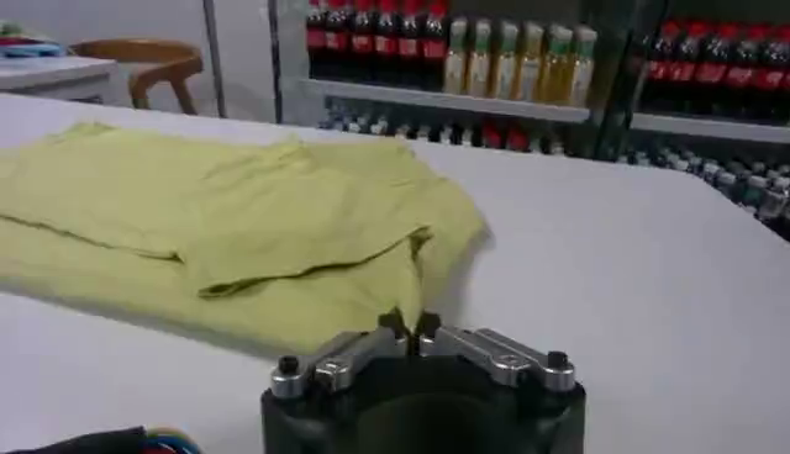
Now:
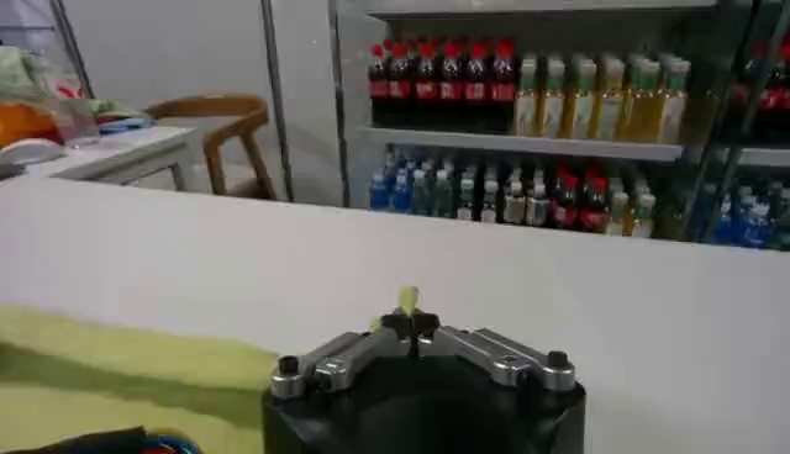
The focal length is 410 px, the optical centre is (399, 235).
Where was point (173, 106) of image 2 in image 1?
[94, 47]
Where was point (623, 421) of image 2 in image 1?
[475, 251]
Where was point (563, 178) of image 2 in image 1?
[488, 137]
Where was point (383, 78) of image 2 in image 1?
[319, 28]
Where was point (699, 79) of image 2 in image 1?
[603, 49]
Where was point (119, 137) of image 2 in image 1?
[29, 61]
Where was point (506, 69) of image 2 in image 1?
[437, 28]
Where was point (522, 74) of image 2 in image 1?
[452, 33]
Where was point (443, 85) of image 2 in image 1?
[378, 39]
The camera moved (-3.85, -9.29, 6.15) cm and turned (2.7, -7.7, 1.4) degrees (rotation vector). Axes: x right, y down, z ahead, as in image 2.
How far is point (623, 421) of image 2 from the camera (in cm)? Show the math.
Match in image 1: (475, 251)
Lens distortion: small
Without the rotation = (475, 251) rotated by (-2.7, 7.7, -1.4) degrees = (535, 269)
Shift in y = 269 - 421 = -152 px
Pixels from centre = 269 - 235 = 34 px
Depth = (focal length × move down - pixels from centre × move ahead) / shift = (410 × (-9.29) - 34 × 6.15) / (-152) = (-3808.9 - 209.1) / (-152) = -4018 / (-152) = 26.4 cm
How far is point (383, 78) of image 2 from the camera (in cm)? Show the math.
Match in image 1: (319, 28)
Lens distortion: small
Without the rotation = (319, 28) rotated by (-2.7, 7.7, -1.4) degrees = (372, 56)
Shift in y = 56 - 78 = -22 px
Pixels from centre = 56 - 235 = -179 px
Depth = (focal length × move down - pixels from centre × move ahead) / shift = (410 × (-9.29) - (-179) × 6.15) / (-22) = (-3808.9 - (-1100.85)) / (-22) = -2708.05 / (-22) = 123.1 cm
